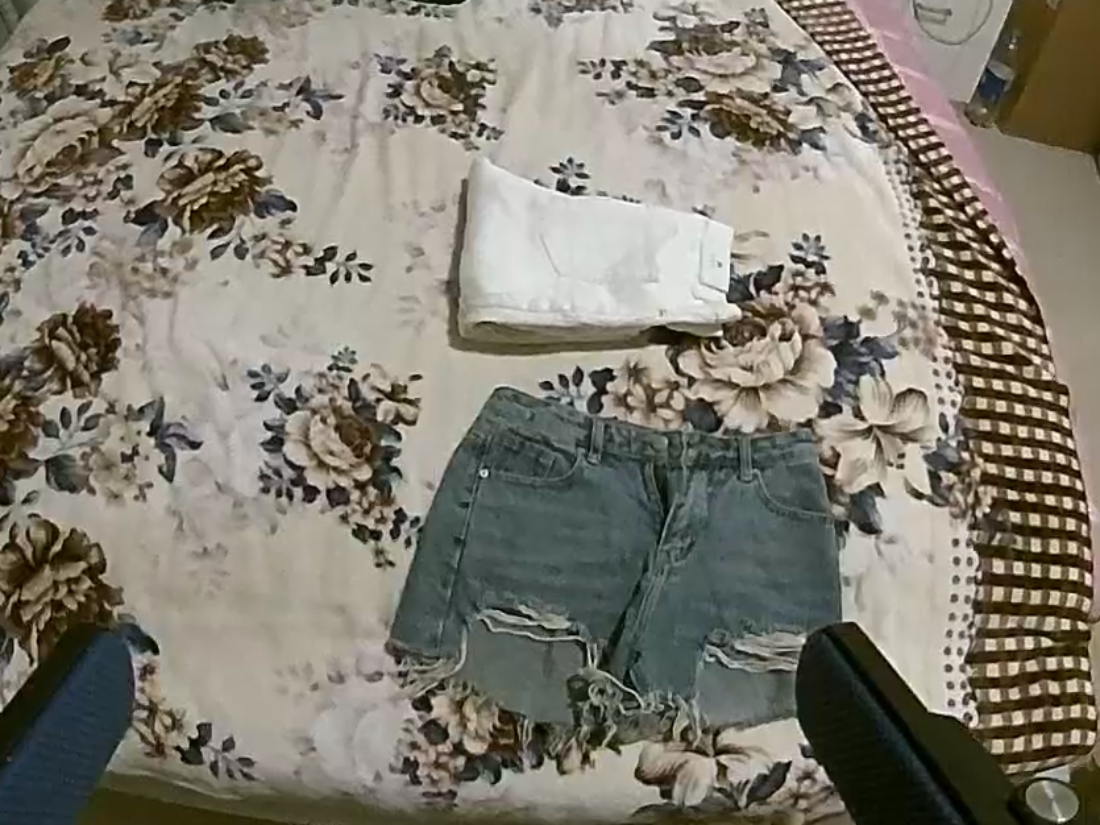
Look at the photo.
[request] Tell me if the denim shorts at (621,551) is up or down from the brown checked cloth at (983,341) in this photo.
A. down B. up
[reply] A
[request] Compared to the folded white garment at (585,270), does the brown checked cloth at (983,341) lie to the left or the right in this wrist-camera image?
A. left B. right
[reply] B
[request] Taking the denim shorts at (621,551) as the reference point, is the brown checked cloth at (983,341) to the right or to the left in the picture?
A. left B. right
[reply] B
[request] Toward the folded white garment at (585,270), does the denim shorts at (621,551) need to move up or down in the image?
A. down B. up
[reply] B
